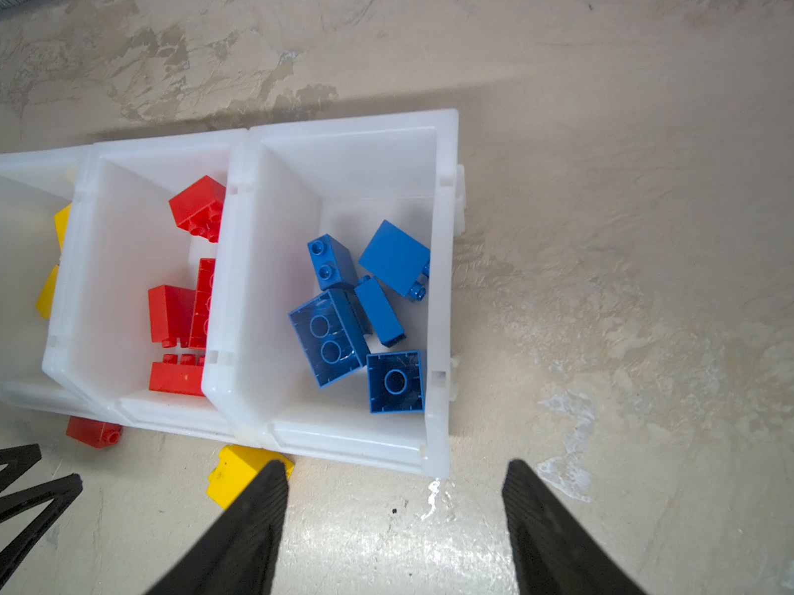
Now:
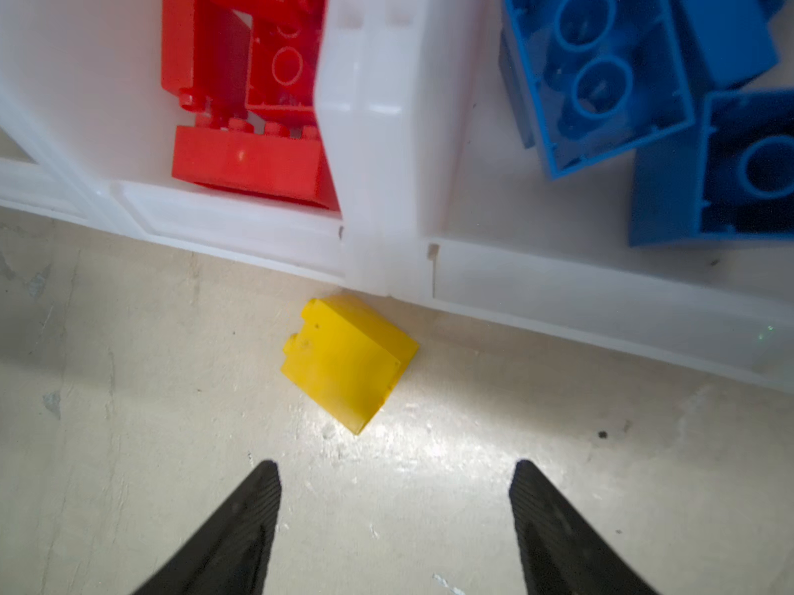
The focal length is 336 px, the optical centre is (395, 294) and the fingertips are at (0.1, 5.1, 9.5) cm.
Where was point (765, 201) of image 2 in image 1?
[395, 395]
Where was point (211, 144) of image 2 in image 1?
[170, 372]
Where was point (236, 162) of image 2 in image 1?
[183, 381]
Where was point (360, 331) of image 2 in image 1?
[249, 466]
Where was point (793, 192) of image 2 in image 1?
[405, 391]
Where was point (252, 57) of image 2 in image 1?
[193, 323]
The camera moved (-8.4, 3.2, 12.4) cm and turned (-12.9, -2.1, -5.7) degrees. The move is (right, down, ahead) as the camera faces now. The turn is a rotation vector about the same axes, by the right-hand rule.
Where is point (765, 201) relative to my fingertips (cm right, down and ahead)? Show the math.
Same point in image 1: (395, 395)
Lens distortion: small
With the camera's turn undone = (395, 395) rotated by (12.9, 2.1, 5.7) degrees = (401, 317)
Disparity in x = 401 - 765 = -364 px
Pixels from centre = 401 - 395 = 6 px
Depth = (focal length * move right - pixels from centre * move ahead) / disparity = (336 * (-8.4) - 6 * 12.4) / (-364) = (-2822.4 - 74.4) / (-364) = -2896.8 / (-364) = 8.0 cm
Right of the camera = (x - centre x) * depth / focal length = (765 - 395) * 8.0 / 336 = 8.8 cm
Down from the camera = (y - centre y) * depth / focal length = (201 - 294) * 8.0 / 336 = -2.2 cm
From the fingertips = (right, down, depth) - fingertips = (8.8, -2.2, 8.0) - (0.1, 5.1, 9.5) = (8.7, -7.3, -1.5) cm
Between the fingers? no
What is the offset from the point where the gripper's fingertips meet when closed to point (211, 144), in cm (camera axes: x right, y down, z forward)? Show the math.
Same point in image 1: (170, 372)
Lens distortion: small, but non-square pixels can throw off triangulation
Depth: about 12.8 cm
Right of the camera: about -7.0 cm
Down from the camera: about -5.4 cm
From the fingertips = (right, down, depth) - fingertips = (-7.0, -5.4, 12.8) - (0.1, 5.1, 9.5) = (-7.1, -10.5, 3.3) cm
Between the fingers? no
